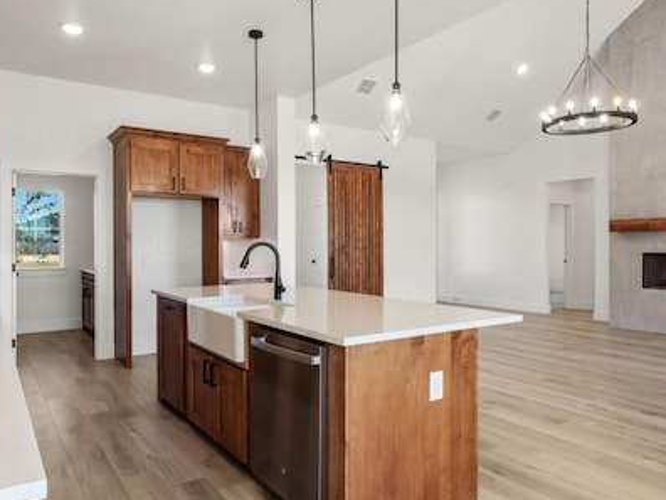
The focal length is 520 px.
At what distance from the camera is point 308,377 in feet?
7.29

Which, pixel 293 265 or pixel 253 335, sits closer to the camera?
pixel 253 335

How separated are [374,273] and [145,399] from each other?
4471 millimetres

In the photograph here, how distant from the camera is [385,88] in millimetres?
6941

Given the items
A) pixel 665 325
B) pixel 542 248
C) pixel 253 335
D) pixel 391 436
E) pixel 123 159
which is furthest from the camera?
pixel 542 248

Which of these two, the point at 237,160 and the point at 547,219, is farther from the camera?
the point at 547,219

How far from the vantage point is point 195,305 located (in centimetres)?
326

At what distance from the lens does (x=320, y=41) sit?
4292mm

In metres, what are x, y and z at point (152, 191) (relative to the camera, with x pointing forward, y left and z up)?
(5.24, 1.87, 0.60)

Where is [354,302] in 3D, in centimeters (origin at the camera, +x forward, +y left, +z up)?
(305, -12, -30)

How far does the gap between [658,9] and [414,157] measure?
12.1ft

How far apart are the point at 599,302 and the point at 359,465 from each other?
7527 mm

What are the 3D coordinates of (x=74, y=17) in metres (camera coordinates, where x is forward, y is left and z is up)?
(3.76, 1.93, 1.73)

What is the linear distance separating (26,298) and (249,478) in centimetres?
566

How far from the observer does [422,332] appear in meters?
2.18

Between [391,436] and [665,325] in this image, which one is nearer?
[391,436]

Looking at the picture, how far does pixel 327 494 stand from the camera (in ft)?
7.12

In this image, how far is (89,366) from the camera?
5224 mm

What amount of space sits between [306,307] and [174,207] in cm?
377

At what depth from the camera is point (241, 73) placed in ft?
16.4

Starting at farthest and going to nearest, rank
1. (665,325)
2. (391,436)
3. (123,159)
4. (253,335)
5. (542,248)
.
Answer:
(542,248), (665,325), (123,159), (253,335), (391,436)

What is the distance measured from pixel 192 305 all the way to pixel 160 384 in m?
1.11

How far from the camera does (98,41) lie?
4.20 meters
